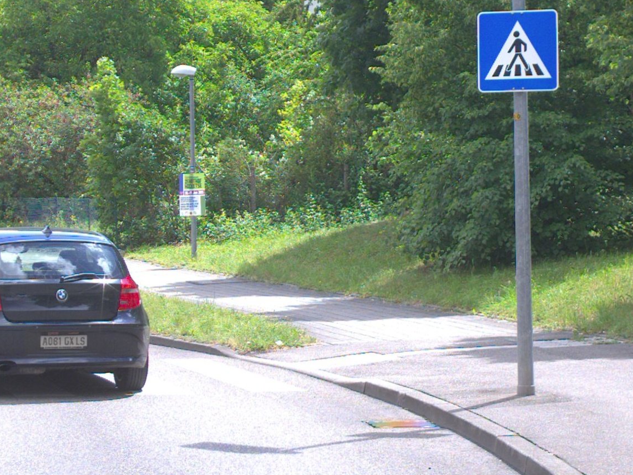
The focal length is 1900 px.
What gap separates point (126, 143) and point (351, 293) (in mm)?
15387

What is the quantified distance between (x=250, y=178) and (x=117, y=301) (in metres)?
29.3

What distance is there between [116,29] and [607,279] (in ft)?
123

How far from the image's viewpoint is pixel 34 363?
1516cm

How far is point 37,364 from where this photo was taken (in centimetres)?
1523

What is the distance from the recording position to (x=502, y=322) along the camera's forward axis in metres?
23.0

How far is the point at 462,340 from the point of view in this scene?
2042 centimetres

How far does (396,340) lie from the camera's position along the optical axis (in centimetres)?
2079

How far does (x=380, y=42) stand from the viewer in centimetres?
3454

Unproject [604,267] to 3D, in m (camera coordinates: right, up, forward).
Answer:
(3.76, -0.39, 24.92)

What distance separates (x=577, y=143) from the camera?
87.1 ft

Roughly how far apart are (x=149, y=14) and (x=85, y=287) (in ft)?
147

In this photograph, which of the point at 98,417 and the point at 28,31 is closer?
the point at 98,417

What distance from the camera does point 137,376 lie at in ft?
52.7

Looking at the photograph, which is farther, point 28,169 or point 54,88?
point 54,88

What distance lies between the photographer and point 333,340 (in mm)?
20885

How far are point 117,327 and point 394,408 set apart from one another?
7.67 feet

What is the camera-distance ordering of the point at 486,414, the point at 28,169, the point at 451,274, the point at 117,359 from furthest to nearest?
1. the point at 28,169
2. the point at 451,274
3. the point at 117,359
4. the point at 486,414

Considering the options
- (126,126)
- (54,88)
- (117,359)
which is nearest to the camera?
(117,359)

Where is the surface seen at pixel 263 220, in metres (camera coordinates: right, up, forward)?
(-1.19, 0.39, 43.10)

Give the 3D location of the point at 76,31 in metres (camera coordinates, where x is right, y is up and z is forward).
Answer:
(-7.30, 6.22, 57.74)

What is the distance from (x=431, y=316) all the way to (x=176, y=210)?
20.6 metres

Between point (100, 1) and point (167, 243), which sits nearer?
point (167, 243)
